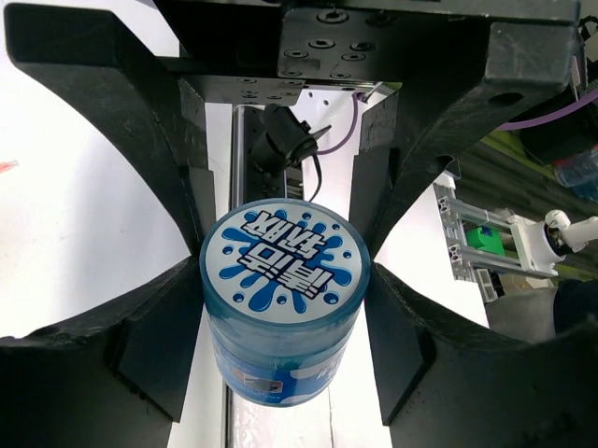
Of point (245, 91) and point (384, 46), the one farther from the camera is point (245, 91).
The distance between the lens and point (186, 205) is 12.7 cm.
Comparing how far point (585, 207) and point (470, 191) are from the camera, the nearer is point (470, 191).
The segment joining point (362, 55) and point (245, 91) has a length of 5.5 cm.
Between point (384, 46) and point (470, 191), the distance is 294.0 cm.
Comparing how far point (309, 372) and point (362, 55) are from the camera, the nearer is point (362, 55).
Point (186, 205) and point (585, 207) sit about 518.7 cm from each other.
